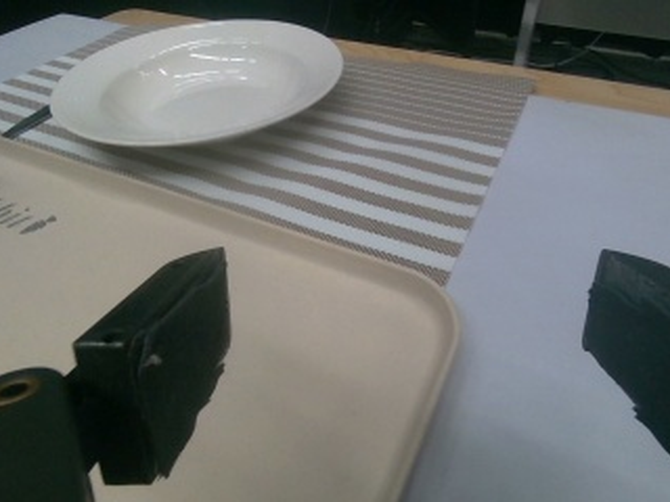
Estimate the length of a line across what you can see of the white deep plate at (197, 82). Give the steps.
True span ≈ 20.9 cm
Opposite edges: (50, 104), (343, 62)
Span in pixels = sqrt((343 - 50)^2 + (104 - 62)^2) = 296 px
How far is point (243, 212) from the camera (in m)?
0.278
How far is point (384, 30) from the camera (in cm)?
186.4
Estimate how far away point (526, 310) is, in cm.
22.0
